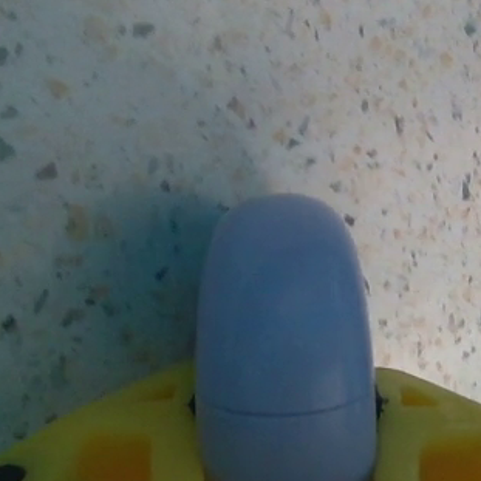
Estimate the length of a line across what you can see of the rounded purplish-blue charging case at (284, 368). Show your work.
Real span ≈ 2.0 cm
Endpoints: (197, 371), (372, 367)
Span in the image = √((372 − 197)² + (371 − 367)²) = 175 px
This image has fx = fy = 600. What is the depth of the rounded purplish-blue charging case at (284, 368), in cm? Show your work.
Distance from the camera = focal length × real span ÷ span in the image = 600 × 2.0 ÷ 175 = 6.9 cm
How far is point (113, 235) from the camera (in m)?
0.09
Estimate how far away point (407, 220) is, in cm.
12.7
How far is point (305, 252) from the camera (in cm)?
7.0
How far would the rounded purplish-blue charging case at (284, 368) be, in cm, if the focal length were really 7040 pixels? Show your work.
Distance from the camera = focal length × real span ÷ span in the image = 7040 × 2.0 ÷ 175 = 80.5 cm
